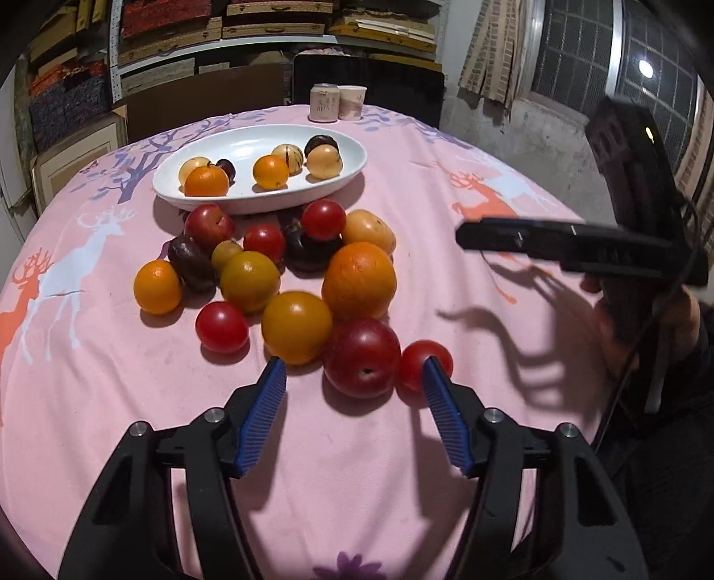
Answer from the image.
Looking at this photo, what's the depth of the white plate at (267, 206)? Roughly is fine.

217mm

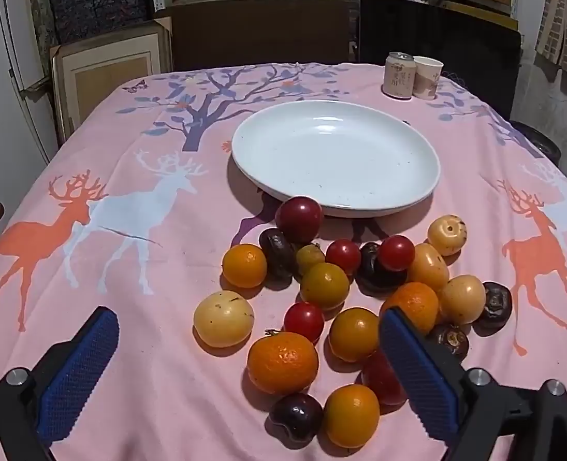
Looking at this photo, what's the depth of the bare plate at (336, 157)? Roughly is fine.

404mm

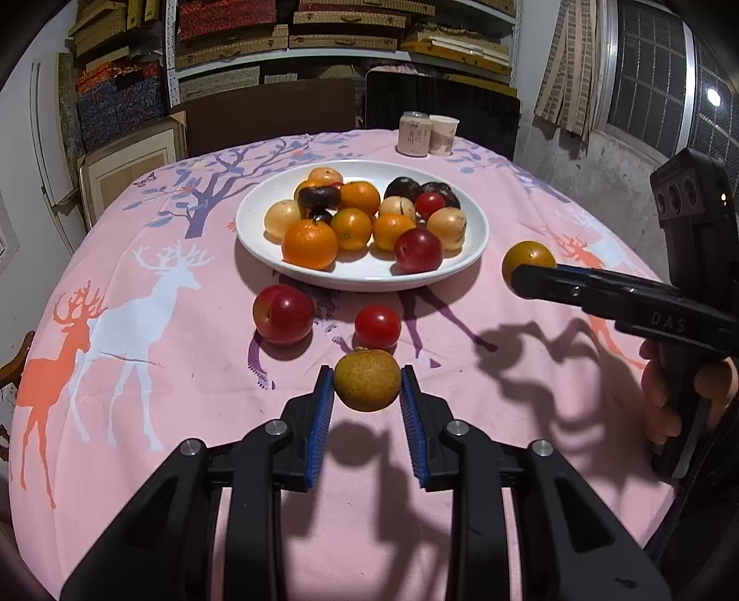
Looking at this photo, what's the depth of the small brown-yellow fruit at (367, 380)? Roughly is fine.

107mm

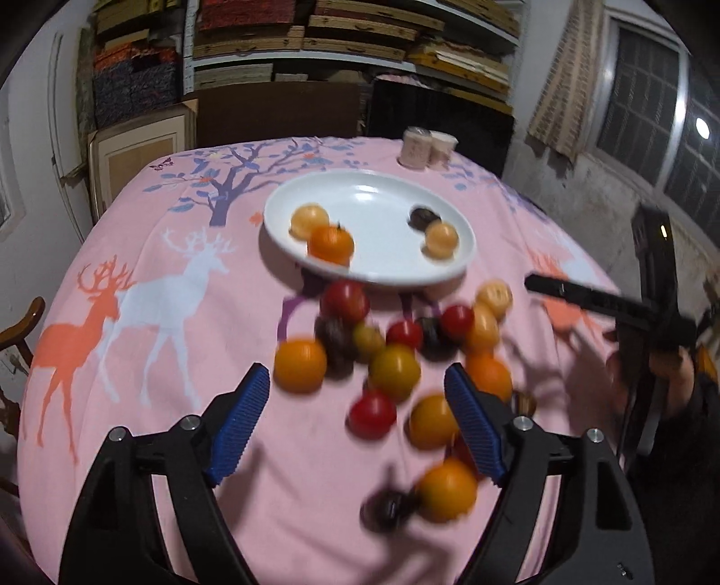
Looking at this photo, what's the depth of the dark fruit at (422, 218)? Roughly is fine.

345mm

